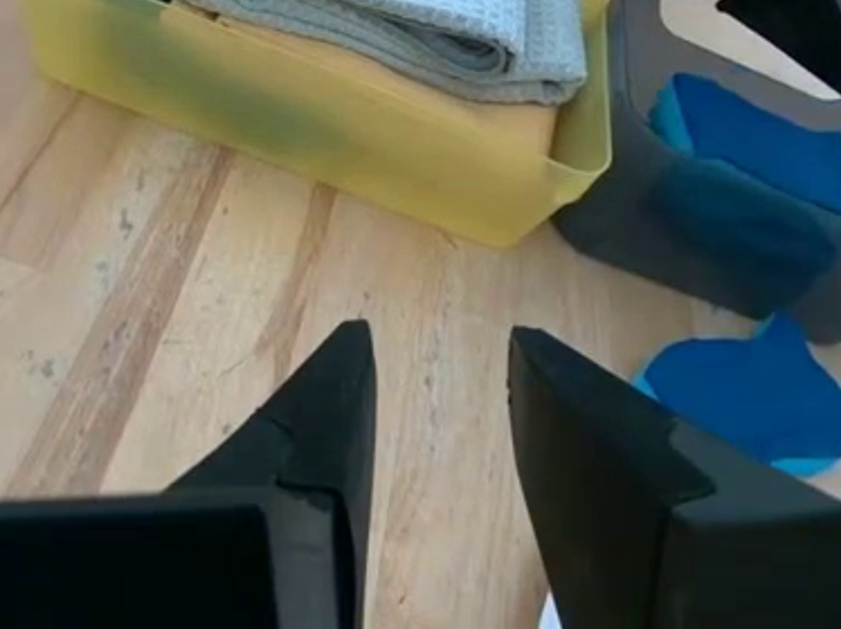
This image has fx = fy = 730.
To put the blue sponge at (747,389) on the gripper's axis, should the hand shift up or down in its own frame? Down
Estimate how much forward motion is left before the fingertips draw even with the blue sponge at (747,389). 18.0 centimetres
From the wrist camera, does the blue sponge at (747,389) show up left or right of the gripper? Right
